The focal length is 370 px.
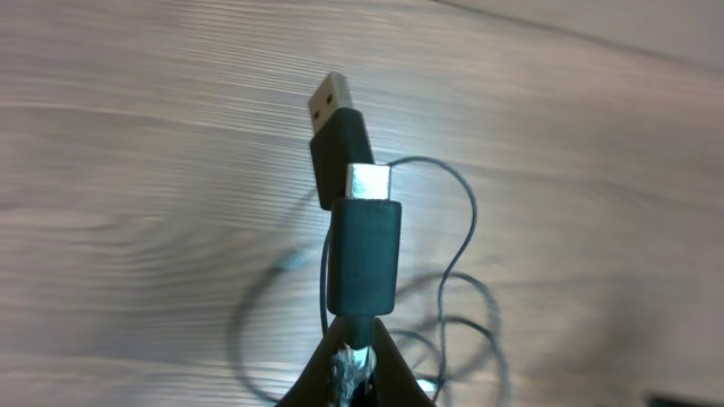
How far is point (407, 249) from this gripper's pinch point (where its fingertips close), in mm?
277

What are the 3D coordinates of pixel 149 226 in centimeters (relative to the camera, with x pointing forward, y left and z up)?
(32.4, 18.9, -2.0)

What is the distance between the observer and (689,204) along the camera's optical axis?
438 millimetres

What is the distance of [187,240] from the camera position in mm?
329

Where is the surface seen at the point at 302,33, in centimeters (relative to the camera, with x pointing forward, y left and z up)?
(35.5, 5.9, 16.6)

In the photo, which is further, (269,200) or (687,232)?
(687,232)

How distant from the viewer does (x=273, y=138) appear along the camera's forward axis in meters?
0.347

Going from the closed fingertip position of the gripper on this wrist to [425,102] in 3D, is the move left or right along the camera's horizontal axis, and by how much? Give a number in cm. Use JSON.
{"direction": "right", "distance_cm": 6.5}

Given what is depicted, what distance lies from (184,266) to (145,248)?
0.037 m

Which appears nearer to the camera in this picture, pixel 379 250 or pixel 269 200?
pixel 379 250

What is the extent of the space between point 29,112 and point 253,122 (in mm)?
184

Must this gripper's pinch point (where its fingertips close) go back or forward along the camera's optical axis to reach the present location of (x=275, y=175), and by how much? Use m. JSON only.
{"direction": "forward", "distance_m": 0.251}

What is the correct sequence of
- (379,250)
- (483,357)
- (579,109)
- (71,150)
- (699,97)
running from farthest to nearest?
(699,97) > (579,109) > (483,357) > (71,150) > (379,250)

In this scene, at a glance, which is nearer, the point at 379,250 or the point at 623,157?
the point at 379,250

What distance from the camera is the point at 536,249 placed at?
39.6cm

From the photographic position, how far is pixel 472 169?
15.13 inches

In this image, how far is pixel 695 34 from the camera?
447 mm

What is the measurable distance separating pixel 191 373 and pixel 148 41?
0.989 ft

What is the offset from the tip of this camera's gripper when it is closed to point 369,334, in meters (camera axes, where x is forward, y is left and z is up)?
(-0.017, -0.002, 0.006)

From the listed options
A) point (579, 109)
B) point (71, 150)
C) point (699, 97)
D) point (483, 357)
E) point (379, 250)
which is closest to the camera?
point (379, 250)

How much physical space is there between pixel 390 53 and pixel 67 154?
309mm

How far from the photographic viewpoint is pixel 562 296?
401mm

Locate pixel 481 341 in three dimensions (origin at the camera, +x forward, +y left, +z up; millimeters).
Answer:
(381, -123, -144)

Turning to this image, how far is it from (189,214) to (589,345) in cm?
44.2

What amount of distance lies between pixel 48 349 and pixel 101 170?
0.515 ft

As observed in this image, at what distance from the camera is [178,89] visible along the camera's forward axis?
0.332 metres

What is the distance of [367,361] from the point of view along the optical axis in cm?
7.2
